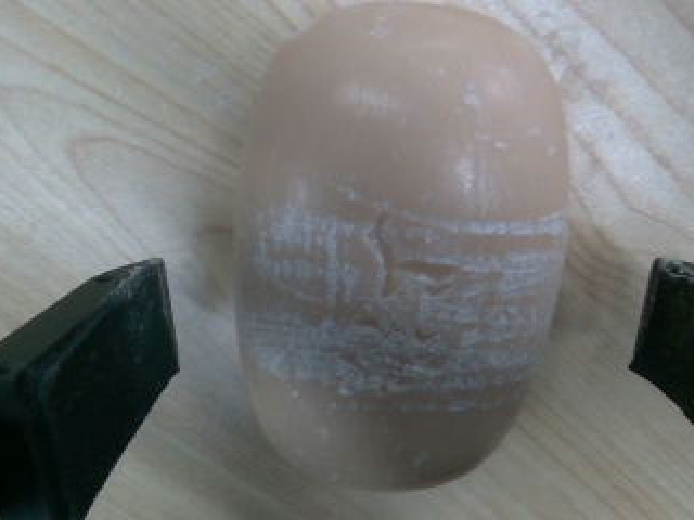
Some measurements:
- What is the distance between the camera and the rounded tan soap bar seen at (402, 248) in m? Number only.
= 0.063
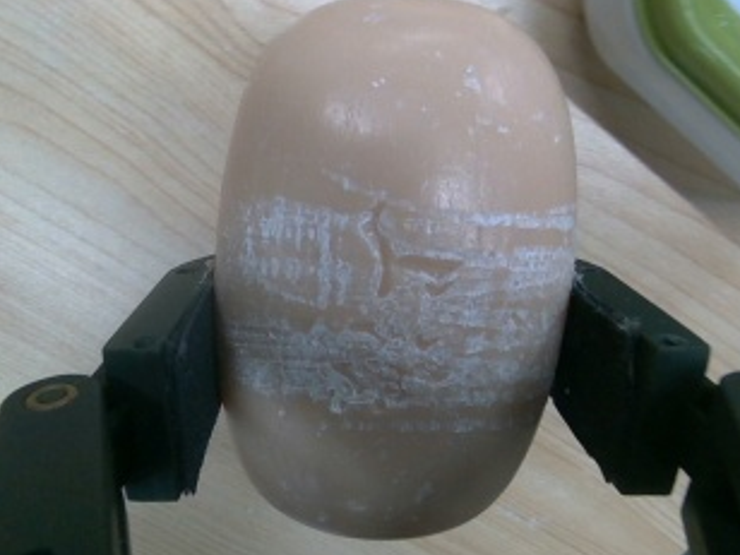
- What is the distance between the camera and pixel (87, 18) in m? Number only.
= 0.117
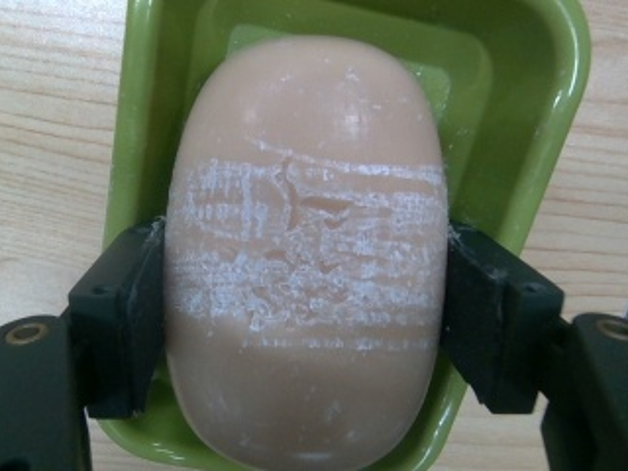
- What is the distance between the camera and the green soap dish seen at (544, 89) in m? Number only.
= 0.090
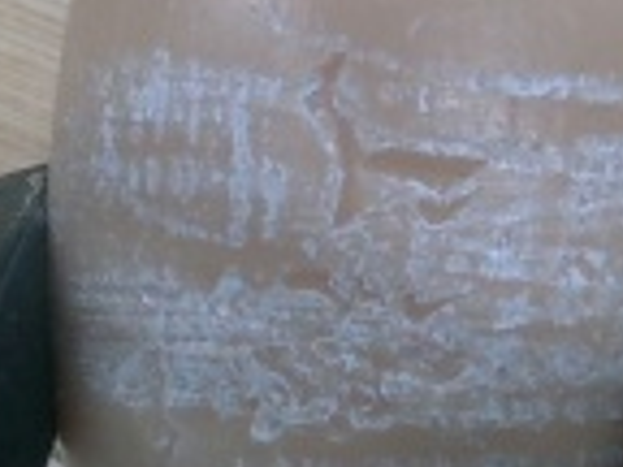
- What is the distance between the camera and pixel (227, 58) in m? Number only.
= 0.071
